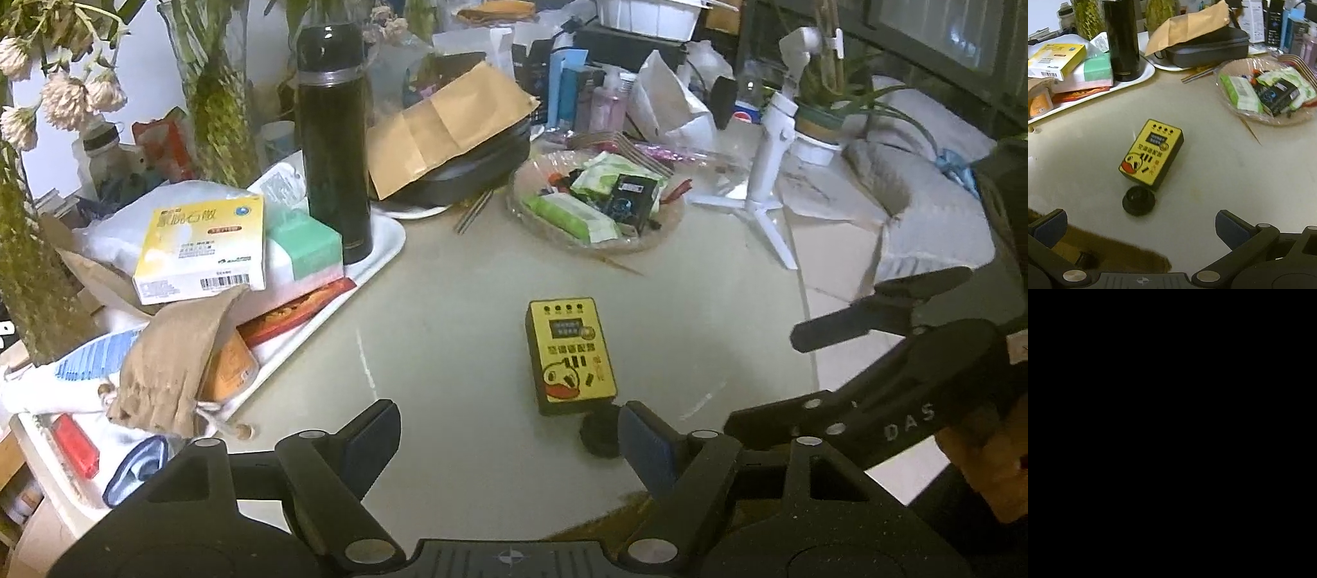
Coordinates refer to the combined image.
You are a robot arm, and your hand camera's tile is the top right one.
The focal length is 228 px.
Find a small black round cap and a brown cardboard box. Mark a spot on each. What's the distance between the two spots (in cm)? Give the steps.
Small black round cap: pixel (1138, 200), depth: about 27.4 cm
Brown cardboard box: pixel (1096, 244), depth: about 20.8 cm
Difference in the image plane: about 5.2 cm
Depth difference = 27.4 - 20.8 = 6.6 cm
Straight-line distance = sqrt(difference in the image plane^2 + depth difference^2) = sqrt(5.2^2 + 6.6^2) = 8.4 cm
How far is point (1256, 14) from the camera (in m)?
0.51
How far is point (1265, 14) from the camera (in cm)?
50.3
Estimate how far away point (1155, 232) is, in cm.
26.5
